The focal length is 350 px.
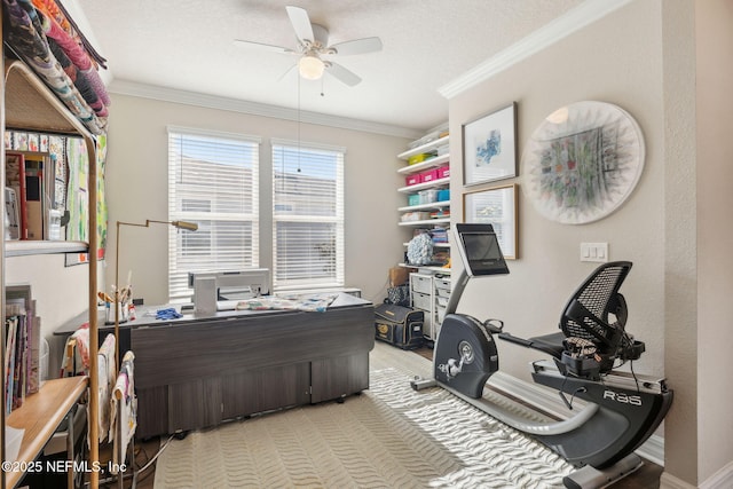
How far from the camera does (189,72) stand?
10.4ft

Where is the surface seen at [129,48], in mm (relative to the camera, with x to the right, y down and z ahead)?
(-1858, -1538, 2754)

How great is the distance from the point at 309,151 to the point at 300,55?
5.77 feet

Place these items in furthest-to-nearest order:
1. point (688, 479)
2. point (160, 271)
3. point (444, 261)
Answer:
point (444, 261), point (160, 271), point (688, 479)

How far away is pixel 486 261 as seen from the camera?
2438mm

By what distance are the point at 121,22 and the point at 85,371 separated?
7.67 ft

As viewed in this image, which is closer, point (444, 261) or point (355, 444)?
point (355, 444)

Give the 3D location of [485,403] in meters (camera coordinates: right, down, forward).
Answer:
(0.83, 1.11, 2.45)

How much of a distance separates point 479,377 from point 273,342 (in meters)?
1.42

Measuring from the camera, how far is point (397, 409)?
2562mm

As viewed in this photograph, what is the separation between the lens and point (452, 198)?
3.40 metres

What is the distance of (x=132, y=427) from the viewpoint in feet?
5.40

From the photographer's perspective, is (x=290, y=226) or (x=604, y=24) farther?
(x=290, y=226)

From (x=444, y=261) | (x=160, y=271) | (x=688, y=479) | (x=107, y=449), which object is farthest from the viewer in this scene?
(x=444, y=261)

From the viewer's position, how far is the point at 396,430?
2.29 meters

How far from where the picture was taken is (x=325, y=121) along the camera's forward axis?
430 cm

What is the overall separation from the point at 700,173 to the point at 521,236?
4.13 feet

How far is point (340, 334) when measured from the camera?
8.60ft

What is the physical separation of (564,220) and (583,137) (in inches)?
21.5

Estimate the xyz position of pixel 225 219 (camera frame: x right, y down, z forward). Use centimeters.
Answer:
(-155, -28, 384)

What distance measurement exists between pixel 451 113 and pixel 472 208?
992 mm

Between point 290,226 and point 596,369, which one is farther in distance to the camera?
point 290,226

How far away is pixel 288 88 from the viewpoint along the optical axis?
352cm
